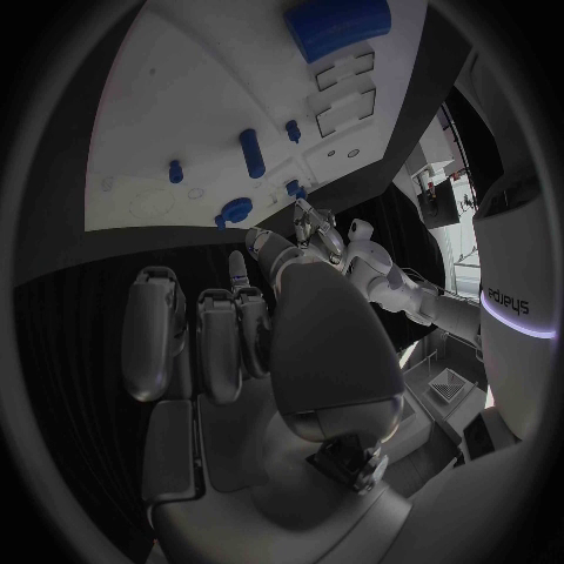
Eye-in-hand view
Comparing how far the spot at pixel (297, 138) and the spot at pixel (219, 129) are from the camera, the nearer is the spot at pixel (219, 129).
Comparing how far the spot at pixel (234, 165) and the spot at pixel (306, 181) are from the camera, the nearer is the spot at pixel (234, 165).
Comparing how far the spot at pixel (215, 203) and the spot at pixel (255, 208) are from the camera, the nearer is the spot at pixel (215, 203).
